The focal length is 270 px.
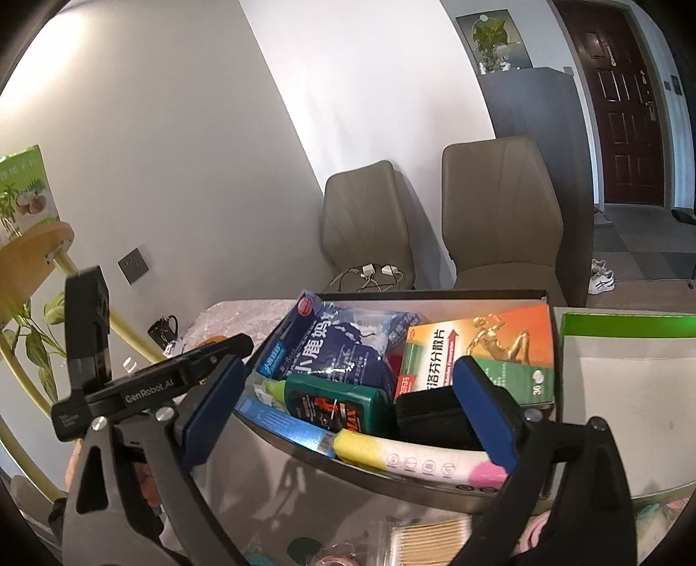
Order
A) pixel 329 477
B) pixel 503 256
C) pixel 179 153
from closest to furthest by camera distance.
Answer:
pixel 329 477 < pixel 179 153 < pixel 503 256

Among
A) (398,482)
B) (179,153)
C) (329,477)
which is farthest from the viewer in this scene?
(179,153)

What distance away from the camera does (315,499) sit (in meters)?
0.228

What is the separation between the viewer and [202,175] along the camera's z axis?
824 millimetres

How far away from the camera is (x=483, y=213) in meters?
0.893

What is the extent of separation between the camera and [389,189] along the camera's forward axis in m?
1.081

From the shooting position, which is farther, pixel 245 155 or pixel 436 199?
pixel 436 199

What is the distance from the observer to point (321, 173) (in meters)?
1.305

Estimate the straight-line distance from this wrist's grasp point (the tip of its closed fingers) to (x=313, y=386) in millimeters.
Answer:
114

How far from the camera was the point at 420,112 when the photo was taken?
2.971ft

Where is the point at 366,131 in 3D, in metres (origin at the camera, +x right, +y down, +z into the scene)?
(0.075, -0.681, 1.068)

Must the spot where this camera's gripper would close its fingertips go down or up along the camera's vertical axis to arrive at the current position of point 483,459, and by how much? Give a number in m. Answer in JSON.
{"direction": "down", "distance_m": 0.068}

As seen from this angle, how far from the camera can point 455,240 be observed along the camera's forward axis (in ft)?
3.179

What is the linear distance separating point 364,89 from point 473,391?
4.035 ft

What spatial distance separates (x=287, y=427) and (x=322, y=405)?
0.041 m

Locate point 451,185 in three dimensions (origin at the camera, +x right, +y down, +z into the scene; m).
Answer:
(0.390, -0.366, 0.916)

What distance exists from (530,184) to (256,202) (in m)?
1.084

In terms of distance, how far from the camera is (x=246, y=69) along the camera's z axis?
2.995 ft

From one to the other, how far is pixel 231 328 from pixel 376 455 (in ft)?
1.998

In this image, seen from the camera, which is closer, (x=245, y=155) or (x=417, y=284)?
(x=245, y=155)

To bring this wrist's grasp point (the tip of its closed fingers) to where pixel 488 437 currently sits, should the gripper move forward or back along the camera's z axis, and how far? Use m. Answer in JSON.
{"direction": "back", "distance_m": 0.058}

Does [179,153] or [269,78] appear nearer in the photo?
[179,153]

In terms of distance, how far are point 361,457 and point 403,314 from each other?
17.0 centimetres

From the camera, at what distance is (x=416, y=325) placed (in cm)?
28.7

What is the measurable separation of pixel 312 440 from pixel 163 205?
0.878 metres

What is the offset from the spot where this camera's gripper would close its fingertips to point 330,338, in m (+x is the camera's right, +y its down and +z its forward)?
(-0.023, 0.028, 0.166)

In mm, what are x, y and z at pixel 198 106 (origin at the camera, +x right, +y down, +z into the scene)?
(-598, -693, 759)
